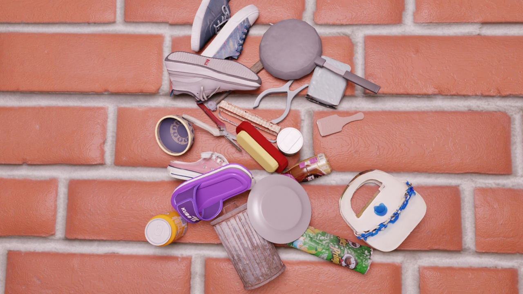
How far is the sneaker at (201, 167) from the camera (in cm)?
100.8
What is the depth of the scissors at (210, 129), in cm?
104.7
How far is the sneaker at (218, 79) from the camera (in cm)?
102.5
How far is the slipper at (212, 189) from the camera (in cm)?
94.9
